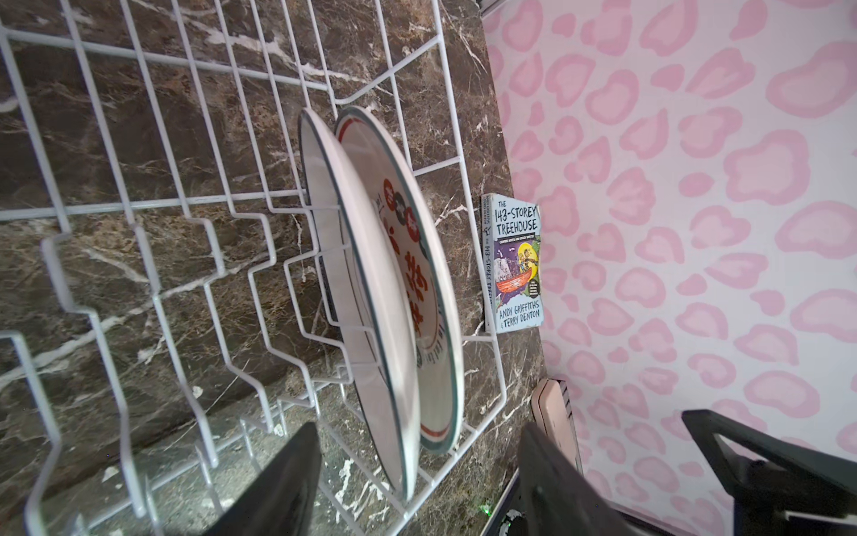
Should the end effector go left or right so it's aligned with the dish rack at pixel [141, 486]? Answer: The answer is left.
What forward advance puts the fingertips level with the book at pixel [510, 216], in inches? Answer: 15.7 in forward.
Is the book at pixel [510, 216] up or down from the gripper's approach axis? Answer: The gripper should go down.
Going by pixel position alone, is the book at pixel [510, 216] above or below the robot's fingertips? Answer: The book at pixel [510, 216] appears above the robot's fingertips in the image.
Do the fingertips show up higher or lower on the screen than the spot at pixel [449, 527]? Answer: In the image, the fingertips appear higher than the spot at pixel [449, 527].
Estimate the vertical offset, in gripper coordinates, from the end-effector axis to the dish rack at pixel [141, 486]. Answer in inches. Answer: Move 4.2 in down.
